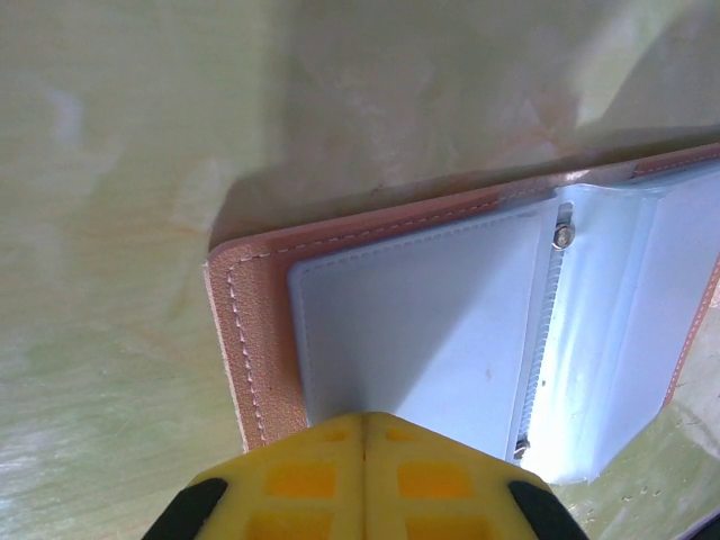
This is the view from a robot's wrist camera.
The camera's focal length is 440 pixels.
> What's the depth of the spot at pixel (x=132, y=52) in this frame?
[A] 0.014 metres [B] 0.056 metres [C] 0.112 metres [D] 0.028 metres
B
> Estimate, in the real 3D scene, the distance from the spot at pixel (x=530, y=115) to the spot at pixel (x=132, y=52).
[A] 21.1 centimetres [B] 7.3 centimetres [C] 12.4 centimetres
B
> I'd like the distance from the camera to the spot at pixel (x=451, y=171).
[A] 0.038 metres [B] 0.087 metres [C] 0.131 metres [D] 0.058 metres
B
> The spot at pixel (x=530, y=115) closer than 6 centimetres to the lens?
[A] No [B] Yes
A
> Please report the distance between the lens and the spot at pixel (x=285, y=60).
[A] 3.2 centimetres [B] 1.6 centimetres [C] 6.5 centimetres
C
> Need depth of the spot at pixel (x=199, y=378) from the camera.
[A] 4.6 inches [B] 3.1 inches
B
